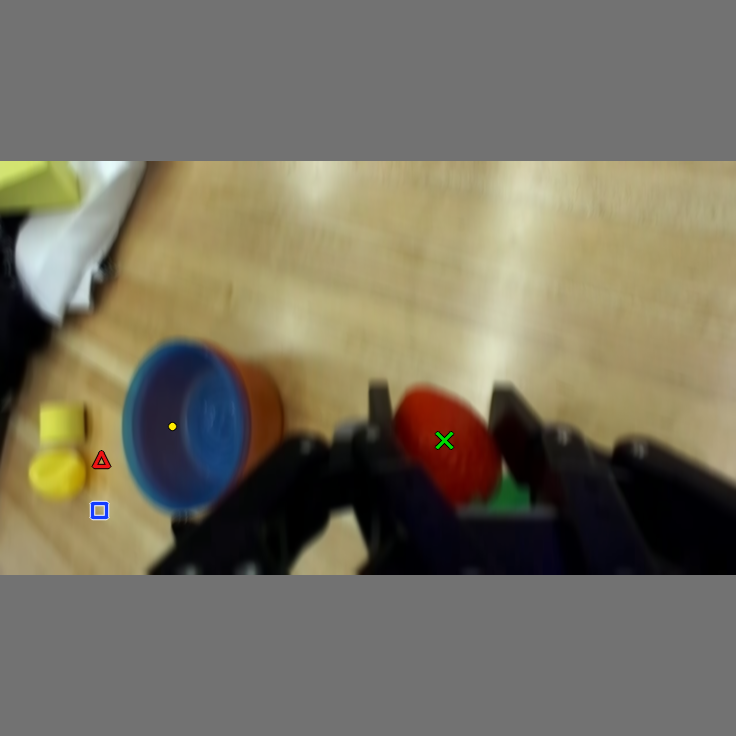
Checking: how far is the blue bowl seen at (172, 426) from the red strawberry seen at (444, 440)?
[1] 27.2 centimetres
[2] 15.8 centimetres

1

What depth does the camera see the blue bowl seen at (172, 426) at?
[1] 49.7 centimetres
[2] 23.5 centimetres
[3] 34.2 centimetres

3

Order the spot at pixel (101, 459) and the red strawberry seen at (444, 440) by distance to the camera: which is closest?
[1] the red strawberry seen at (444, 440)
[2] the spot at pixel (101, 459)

1

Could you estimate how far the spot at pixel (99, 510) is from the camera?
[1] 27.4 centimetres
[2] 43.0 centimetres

2

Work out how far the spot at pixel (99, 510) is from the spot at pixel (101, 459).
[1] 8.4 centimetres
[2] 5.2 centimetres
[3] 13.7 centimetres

2

